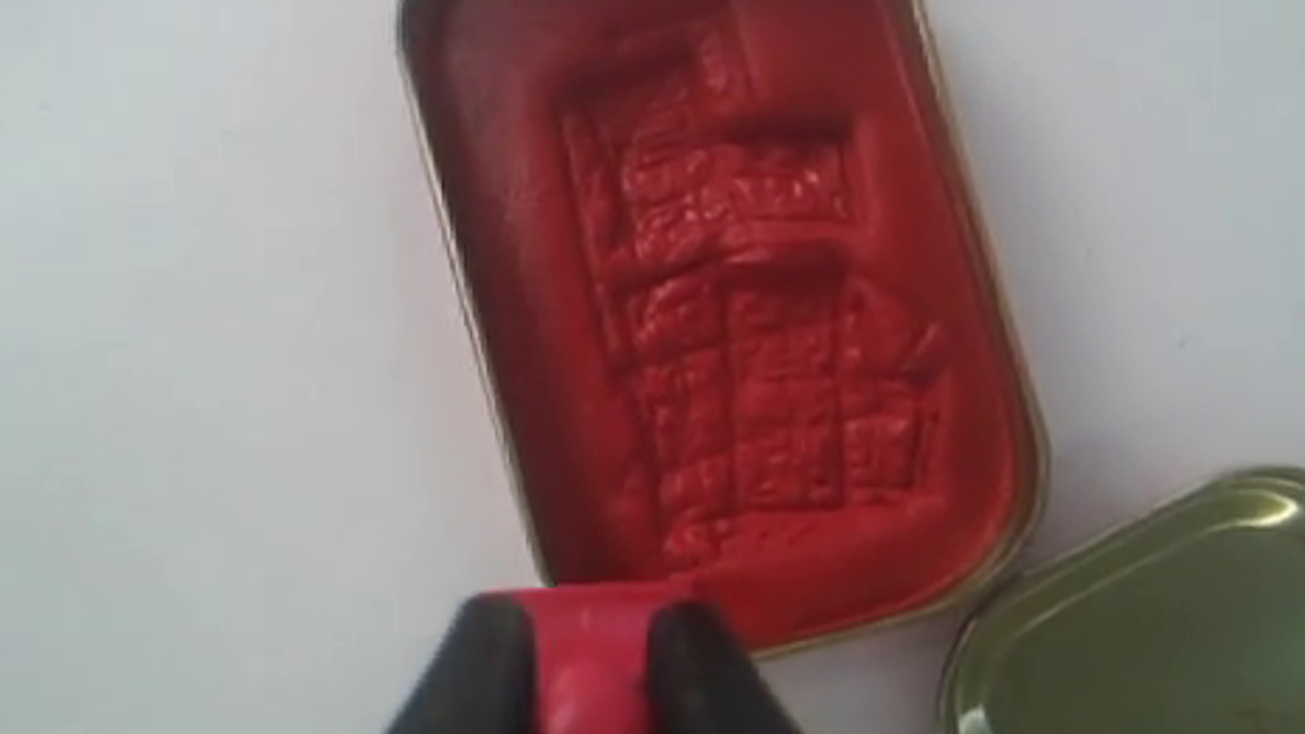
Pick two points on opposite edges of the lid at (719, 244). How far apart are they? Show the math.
Physical span ≈ 8.0 cm
Edge pixels: (472, 314), (962, 176)
Span in pixels = √((962 − 472)² + (314 − 176)²) = 509 px
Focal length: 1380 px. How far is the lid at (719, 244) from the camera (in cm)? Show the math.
Depth = focal length × physical span ÷ span in pixels = 1380 × 8.0 ÷ 509 = 21.7 cm
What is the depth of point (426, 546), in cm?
23.8
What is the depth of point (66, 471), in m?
0.242
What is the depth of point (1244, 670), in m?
0.232
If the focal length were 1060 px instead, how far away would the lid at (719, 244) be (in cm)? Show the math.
Depth = focal length × physical span ÷ span in pixels = 1060 × 8.0 ÷ 509 = 16.7 cm
